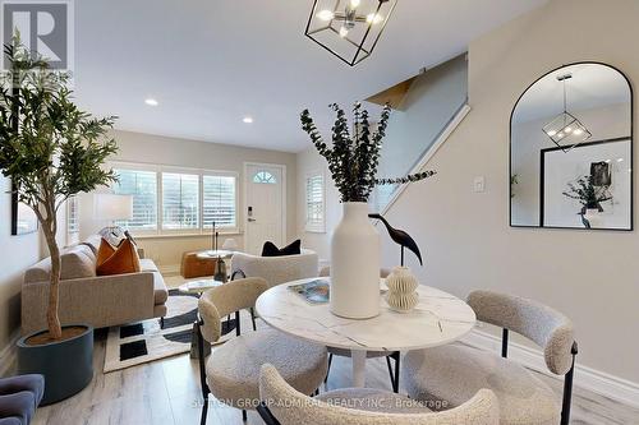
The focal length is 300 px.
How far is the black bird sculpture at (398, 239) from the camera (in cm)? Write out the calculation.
Endpoints: (368, 214), (423, 262)
Physical size ≈ 31.1 cm
Size in pixels = √((423 − 368)² + (262 − 214)²) = 73 px
Depth = focal length × physical size / size in pixels = 300 × 31.1 / 73 = 127.8 cm
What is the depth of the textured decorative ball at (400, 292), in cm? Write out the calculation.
Endpoints: (402, 266), (402, 312)
Physical size ≈ 17.7 cm
Size in pixels = 312 − 266 = 46 px
Depth = focal length × physical size / size in pixels = 300 × 17.7 / 46 = 115.4 cm
